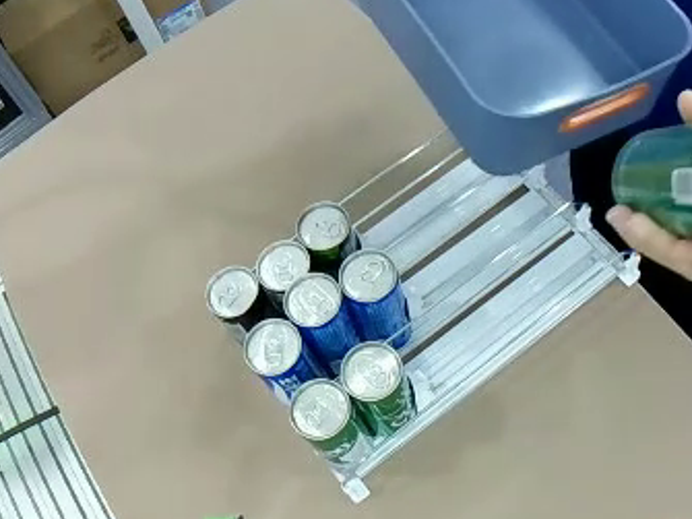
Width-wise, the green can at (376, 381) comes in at 0.046m.
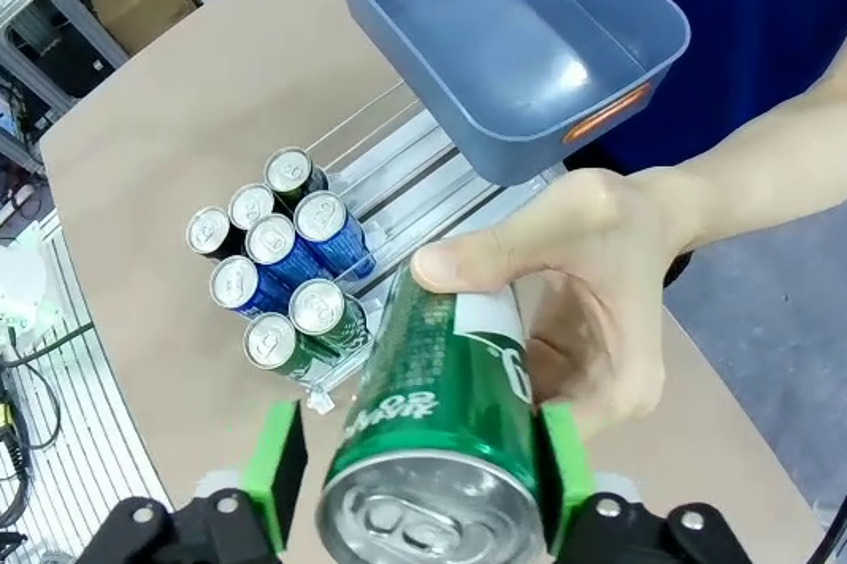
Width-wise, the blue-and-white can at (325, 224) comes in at 0.049m.
